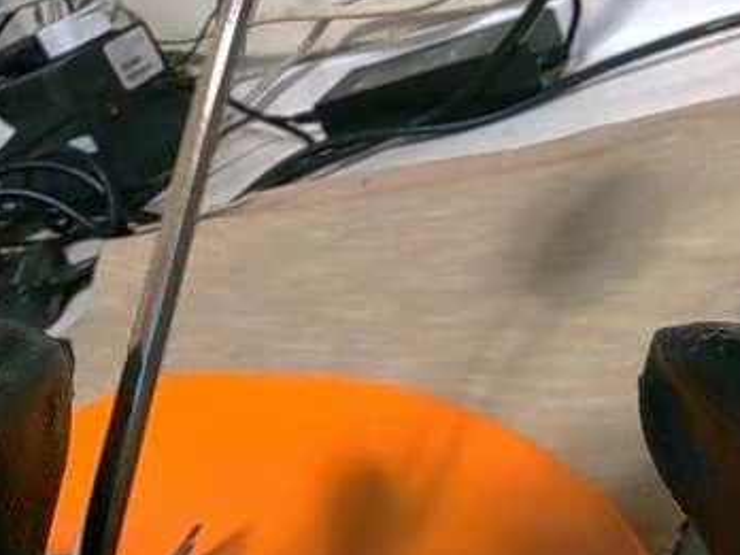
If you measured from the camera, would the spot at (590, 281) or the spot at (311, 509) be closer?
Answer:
spot at (311, 509)
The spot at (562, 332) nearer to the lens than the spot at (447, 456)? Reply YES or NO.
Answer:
NO
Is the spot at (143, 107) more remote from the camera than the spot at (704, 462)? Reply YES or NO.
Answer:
YES
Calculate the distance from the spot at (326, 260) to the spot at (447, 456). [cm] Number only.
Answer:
17.5
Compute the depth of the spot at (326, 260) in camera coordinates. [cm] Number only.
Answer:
37.2
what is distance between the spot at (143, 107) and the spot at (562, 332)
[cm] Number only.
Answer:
41.9
